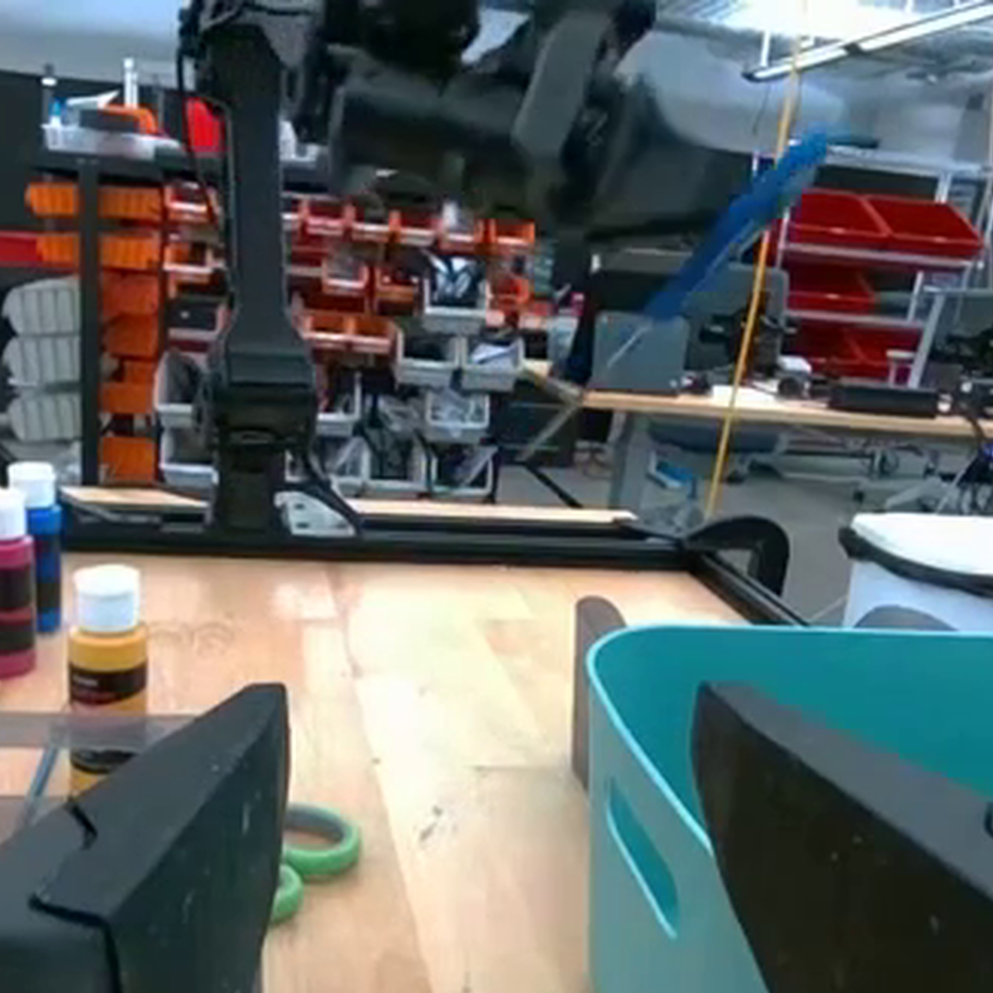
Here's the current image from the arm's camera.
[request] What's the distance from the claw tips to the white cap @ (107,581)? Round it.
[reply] 35 cm.
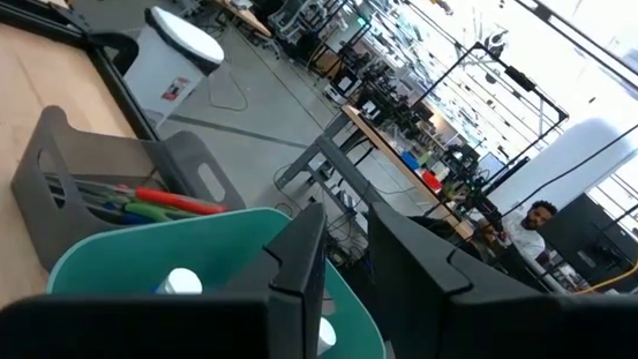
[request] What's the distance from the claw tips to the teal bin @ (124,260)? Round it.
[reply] 20 cm.
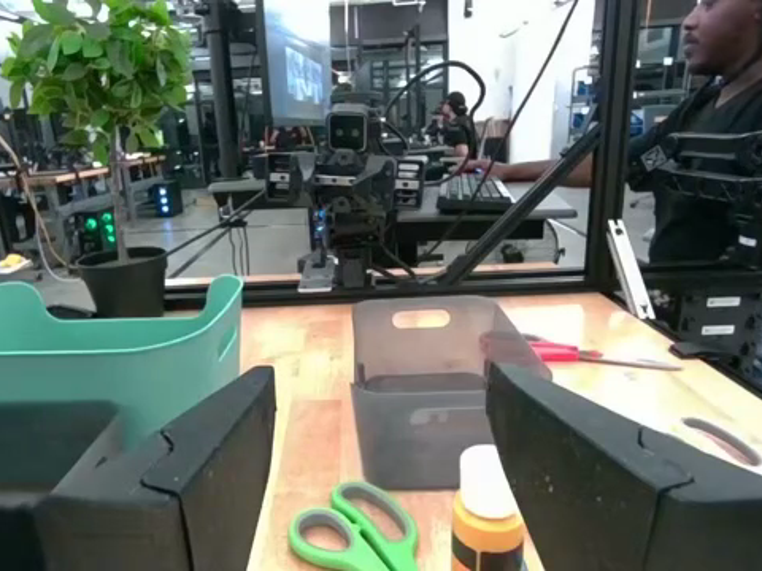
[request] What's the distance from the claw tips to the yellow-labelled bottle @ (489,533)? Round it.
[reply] 16 cm.
